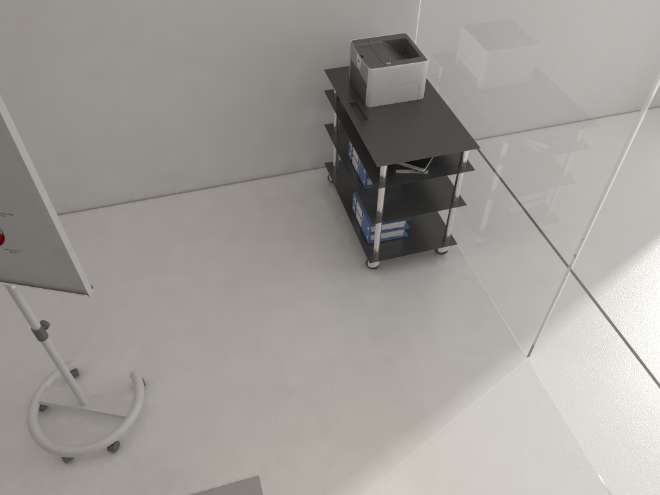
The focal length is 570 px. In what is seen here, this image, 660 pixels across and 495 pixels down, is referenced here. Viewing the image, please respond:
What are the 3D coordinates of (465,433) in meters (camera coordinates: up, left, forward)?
(-0.91, -0.66, 2.79)

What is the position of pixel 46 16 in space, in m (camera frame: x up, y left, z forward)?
(1.20, 1.47, 2.96)

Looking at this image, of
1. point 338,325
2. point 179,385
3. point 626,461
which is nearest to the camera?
point 626,461

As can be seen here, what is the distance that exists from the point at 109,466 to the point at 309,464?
3.07 feet

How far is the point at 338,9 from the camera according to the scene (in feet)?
11.1

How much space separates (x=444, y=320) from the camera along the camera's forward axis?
326 centimetres

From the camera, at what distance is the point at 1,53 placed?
3027 millimetres

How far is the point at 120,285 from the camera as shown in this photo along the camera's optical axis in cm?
342

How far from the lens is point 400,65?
3.07 meters

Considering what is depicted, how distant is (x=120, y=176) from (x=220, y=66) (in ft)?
3.33

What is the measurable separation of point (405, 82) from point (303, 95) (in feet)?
2.68

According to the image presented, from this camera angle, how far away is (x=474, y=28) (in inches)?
115

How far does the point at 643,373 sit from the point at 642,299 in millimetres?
307

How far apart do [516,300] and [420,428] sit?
2.83ft

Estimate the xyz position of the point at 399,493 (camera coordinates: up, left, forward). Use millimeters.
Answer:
(-1115, -314, 2593)

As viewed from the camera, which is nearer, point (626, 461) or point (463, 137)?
point (626, 461)

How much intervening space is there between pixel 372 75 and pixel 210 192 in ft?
4.97

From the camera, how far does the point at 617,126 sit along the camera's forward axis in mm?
2081

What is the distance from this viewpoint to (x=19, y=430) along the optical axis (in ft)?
9.16

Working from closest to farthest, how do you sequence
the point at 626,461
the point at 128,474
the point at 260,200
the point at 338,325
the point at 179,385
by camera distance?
the point at 626,461, the point at 128,474, the point at 179,385, the point at 338,325, the point at 260,200

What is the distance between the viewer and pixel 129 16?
121 inches

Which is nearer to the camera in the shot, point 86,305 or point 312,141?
point 86,305
